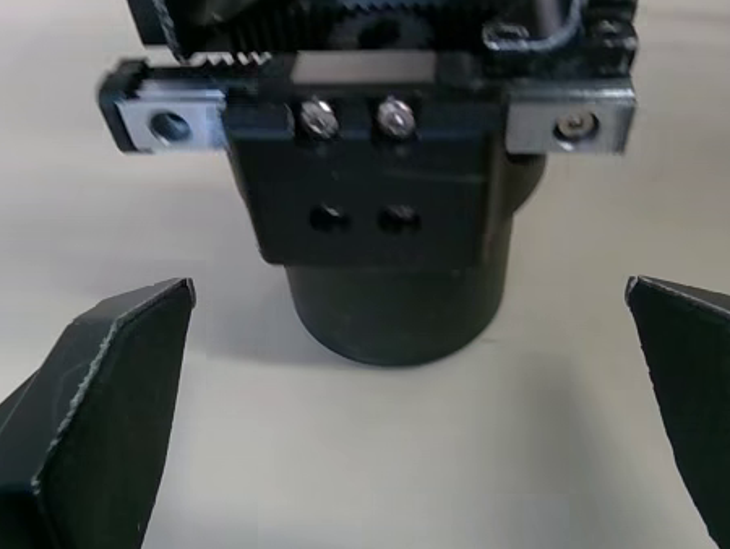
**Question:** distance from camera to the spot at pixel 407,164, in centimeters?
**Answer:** 8.1 centimeters.

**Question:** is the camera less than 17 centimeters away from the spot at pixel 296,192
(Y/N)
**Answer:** Y.

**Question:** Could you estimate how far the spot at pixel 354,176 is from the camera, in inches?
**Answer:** 3.3 inches.

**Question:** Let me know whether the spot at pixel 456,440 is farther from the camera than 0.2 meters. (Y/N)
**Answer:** N.

